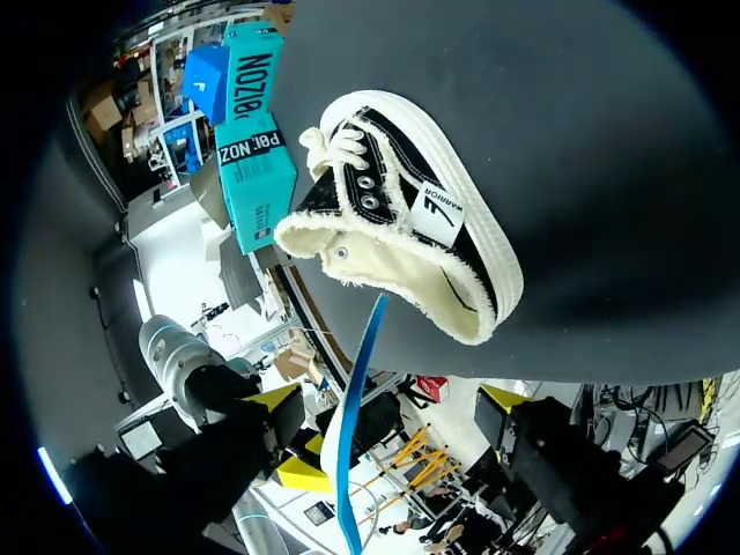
### Find the difference in distance from the camera, the surface at column 236, row 164 versus the surface at column 420, row 323.
1.9 inches.

### Checking: how far is the surface at column 471, row 319 from my camera right now?
7.5 inches.

### In terms of distance from the camera, does the surface at column 431, row 400 exceed the surface at column 345, row 139? True or false?
True.

